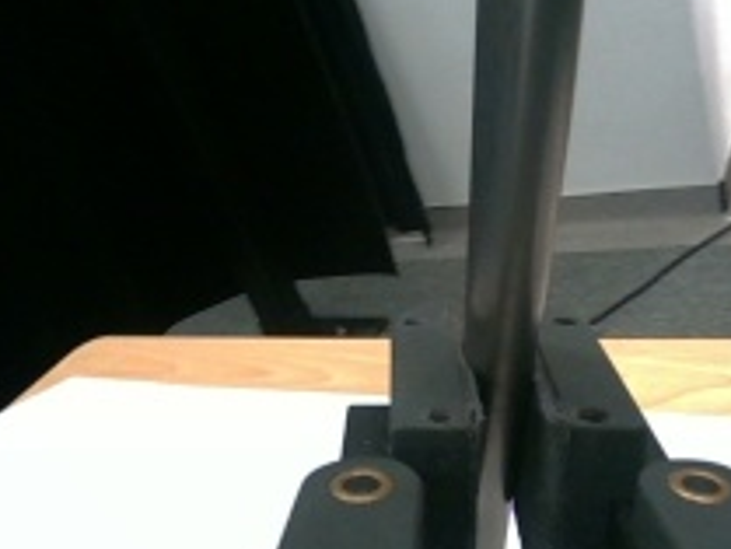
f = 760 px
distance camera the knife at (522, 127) 7.5 centimeters
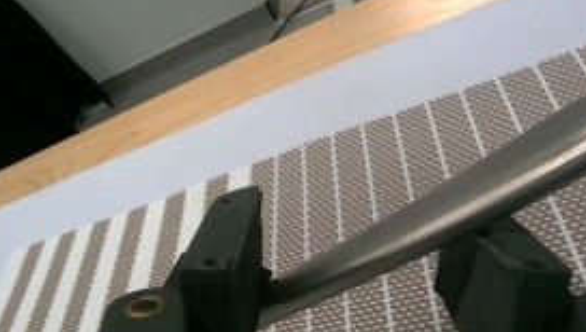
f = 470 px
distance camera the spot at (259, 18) 171.4 centimeters
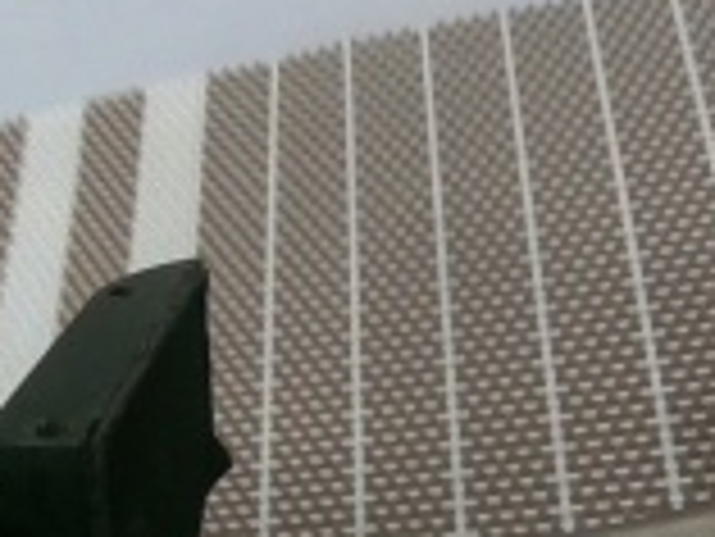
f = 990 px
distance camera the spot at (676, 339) 12.5 centimeters
